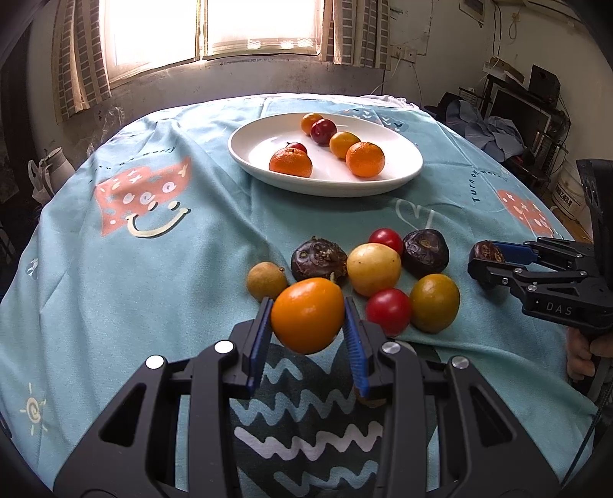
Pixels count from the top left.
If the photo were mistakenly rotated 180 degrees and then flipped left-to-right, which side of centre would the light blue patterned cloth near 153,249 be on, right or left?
left
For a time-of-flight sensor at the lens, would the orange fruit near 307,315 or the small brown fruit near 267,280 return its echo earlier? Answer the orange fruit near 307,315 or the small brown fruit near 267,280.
the orange fruit
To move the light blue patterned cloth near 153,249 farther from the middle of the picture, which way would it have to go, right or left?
left
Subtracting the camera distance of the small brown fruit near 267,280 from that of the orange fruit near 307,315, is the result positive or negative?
negative
